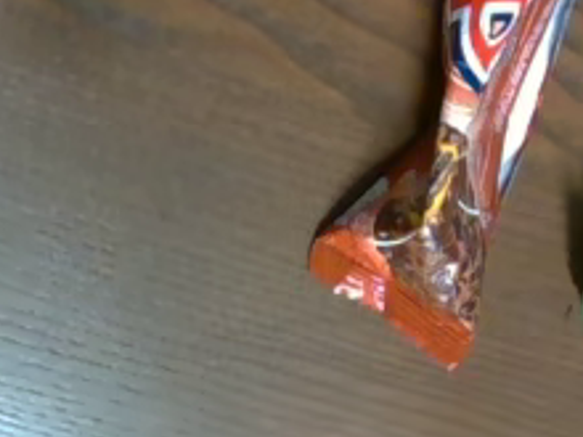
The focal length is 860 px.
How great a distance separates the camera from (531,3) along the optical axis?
8.91 inches

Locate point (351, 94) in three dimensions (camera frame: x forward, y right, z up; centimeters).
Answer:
(25.3, 1.7, 3.6)

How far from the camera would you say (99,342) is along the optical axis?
0.823 feet

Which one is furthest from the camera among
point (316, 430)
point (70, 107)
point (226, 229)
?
point (316, 430)

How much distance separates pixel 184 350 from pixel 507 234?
10.7 cm

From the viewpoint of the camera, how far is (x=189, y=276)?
253 millimetres

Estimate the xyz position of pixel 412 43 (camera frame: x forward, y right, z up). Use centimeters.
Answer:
(25.4, 3.4, 5.1)

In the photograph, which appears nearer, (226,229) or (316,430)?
(226,229)

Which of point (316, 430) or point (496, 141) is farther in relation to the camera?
point (316, 430)

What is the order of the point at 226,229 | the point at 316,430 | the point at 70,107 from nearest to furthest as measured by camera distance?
the point at 70,107 → the point at 226,229 → the point at 316,430

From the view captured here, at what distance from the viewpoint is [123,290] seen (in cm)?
24.9

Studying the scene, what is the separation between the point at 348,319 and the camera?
270 millimetres

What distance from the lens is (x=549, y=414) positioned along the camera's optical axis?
11.77 inches

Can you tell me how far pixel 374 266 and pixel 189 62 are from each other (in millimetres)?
78

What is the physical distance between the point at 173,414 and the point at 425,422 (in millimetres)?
83

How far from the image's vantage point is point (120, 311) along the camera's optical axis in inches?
9.85

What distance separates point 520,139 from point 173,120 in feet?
0.326

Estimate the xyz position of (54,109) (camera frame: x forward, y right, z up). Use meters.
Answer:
(0.231, -0.066, 0.030)

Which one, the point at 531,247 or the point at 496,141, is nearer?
the point at 496,141

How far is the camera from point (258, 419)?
271 mm

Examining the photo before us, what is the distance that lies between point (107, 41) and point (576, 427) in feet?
0.662

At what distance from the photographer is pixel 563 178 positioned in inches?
10.95

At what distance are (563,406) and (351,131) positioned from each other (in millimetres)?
123
